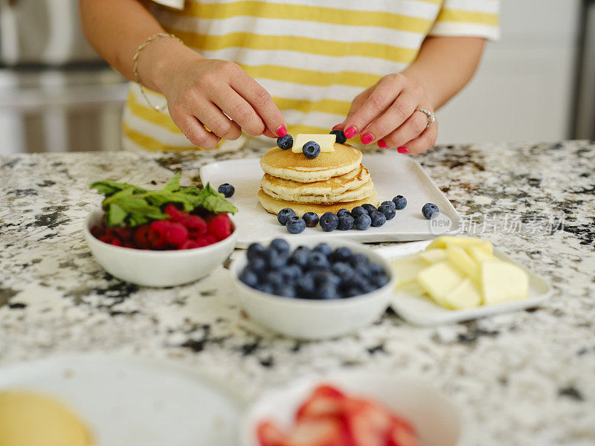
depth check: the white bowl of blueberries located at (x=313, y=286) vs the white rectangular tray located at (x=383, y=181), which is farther the white rectangular tray
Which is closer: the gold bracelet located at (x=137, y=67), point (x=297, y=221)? point (x=297, y=221)
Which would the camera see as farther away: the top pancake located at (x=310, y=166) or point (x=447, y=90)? point (x=447, y=90)
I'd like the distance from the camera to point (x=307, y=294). 62.7 cm
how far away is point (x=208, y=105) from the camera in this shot 85.9 cm
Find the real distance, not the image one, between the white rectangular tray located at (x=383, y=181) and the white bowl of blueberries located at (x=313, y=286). 32.2 cm
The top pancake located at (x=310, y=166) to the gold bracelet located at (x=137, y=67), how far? 23.1 cm
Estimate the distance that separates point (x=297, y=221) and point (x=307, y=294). 17.0 cm
